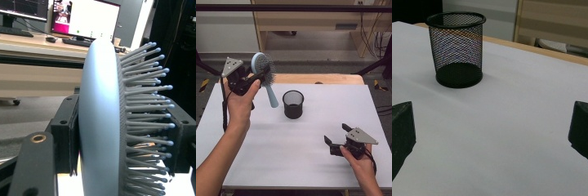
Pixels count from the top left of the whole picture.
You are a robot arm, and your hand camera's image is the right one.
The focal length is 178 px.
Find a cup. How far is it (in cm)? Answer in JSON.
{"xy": [457, 49], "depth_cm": 25.7}
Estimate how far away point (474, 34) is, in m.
0.254
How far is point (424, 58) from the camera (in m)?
0.380
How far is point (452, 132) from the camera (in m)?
0.212
